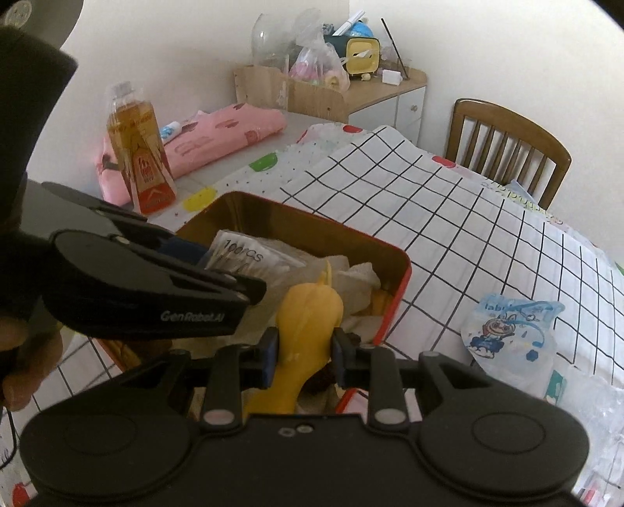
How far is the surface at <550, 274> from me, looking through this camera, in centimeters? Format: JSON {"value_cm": 26.2}
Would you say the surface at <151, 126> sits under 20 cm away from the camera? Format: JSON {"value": false}
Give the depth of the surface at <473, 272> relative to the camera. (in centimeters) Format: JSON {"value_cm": 27.1}
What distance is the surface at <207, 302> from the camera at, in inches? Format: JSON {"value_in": 4.0}
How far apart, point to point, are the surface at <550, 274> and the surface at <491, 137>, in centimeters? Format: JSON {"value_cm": 77.3}
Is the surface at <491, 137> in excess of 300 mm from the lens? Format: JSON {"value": true}
